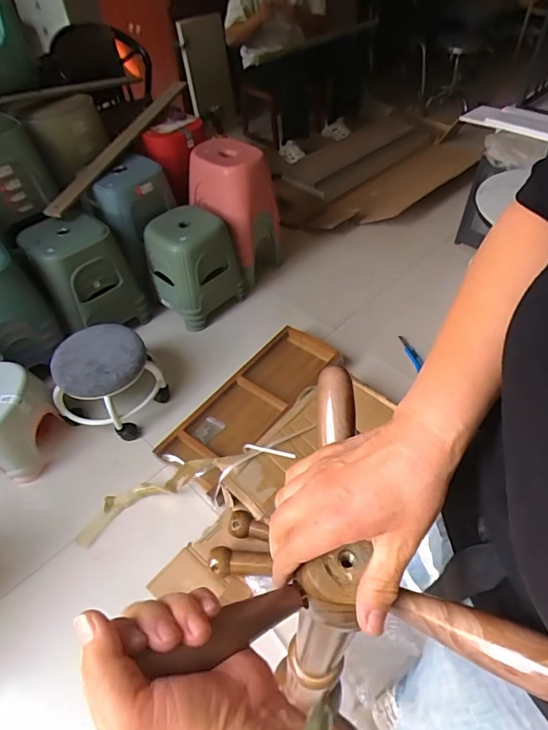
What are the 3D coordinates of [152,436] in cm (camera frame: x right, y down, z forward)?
(-40.5, 24.0, 152.5)

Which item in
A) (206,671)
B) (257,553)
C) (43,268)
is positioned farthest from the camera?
(43,268)

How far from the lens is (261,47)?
243.3cm

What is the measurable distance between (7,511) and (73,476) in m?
0.286

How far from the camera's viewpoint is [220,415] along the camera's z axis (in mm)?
1458

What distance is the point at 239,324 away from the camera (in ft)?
6.195

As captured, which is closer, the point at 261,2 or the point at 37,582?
the point at 37,582

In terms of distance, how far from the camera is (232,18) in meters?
2.178

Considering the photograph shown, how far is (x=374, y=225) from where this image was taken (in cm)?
227.6

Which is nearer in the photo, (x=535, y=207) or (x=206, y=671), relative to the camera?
(x=206, y=671)

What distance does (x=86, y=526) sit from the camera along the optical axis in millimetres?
1267

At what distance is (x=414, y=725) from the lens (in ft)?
1.888

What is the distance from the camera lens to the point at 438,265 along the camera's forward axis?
1993 millimetres

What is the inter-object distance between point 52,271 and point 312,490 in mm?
1457

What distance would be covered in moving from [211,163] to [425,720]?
1.676 m

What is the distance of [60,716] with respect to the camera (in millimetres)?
1052

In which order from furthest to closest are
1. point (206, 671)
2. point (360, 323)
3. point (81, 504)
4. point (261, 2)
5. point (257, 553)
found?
point (261, 2) → point (360, 323) → point (81, 504) → point (257, 553) → point (206, 671)

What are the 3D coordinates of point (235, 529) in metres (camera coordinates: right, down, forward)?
(-0.102, 0.437, 1.209)

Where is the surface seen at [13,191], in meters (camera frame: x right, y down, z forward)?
(-0.880, -0.585, 1.543)

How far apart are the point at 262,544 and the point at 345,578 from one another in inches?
39.66

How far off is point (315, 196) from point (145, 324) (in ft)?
4.048

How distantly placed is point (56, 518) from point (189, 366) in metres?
0.707

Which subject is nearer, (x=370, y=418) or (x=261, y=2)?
(x=370, y=418)
